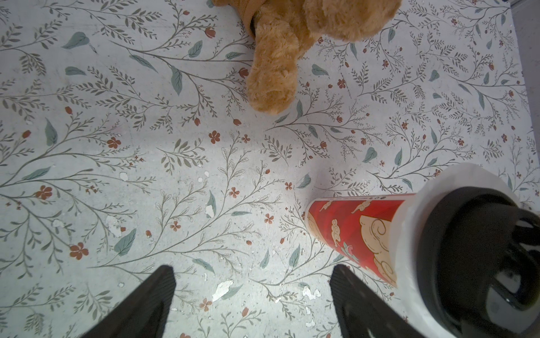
If pixel size alone were used to judge real size, would that method overestimate or underestimate the black lid at x=477, y=229 relative to the brown plush toy at x=287, y=25? Overestimate.
If this photo were printed as a transparency, would the black lid at x=477, y=229 appear on the left or right when viewed face-up? Right.
To focus on the black lid at x=477, y=229 instead of the brown plush toy at x=287, y=25, should a photographer set the lens farther or nearer? Nearer.
If you rotated the image a full 360 degrees, which side of the black lid at x=477, y=229 would the brown plush toy at x=287, y=25 be on, right or left? Left.
